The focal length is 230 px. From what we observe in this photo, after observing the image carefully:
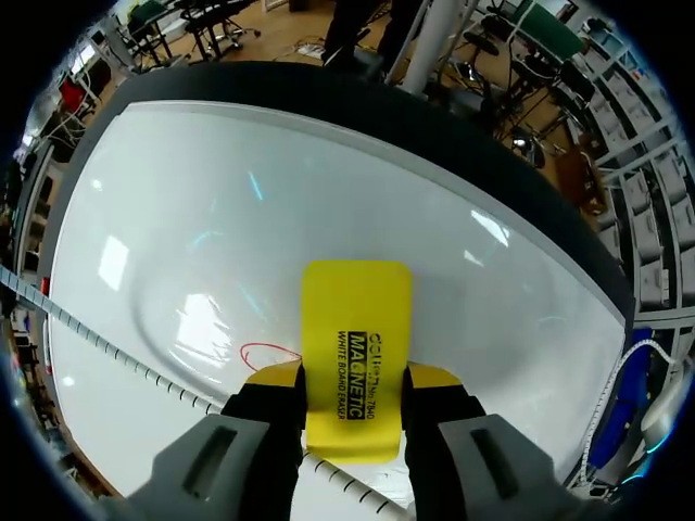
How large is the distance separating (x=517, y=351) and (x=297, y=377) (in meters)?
0.157

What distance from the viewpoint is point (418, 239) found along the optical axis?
0.136 m

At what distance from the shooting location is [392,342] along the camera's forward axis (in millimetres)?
90

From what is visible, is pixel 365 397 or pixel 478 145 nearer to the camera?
pixel 365 397

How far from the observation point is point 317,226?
5.19 inches

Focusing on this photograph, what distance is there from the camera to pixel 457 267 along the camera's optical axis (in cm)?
13.6

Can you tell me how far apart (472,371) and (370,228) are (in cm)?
11.7

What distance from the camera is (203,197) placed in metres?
0.128

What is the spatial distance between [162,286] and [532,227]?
28.8cm

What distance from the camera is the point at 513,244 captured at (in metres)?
0.143

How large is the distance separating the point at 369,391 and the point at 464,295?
0.087 meters

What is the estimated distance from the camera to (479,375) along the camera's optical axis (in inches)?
5.02

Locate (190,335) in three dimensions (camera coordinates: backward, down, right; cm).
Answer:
(-11.4, 4.5, -10.4)

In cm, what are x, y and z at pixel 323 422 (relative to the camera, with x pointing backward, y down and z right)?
(-8.5, 7.1, -1.4)

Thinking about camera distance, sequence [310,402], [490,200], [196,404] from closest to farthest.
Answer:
[310,402] → [196,404] → [490,200]

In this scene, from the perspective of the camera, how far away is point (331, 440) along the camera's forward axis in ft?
0.274

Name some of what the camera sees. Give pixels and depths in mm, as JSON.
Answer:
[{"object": "yellow block eraser", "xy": [356, 347], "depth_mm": 89}, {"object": "glossy whiteboard", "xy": [325, 183], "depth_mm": 136}]

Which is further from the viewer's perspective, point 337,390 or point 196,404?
point 196,404
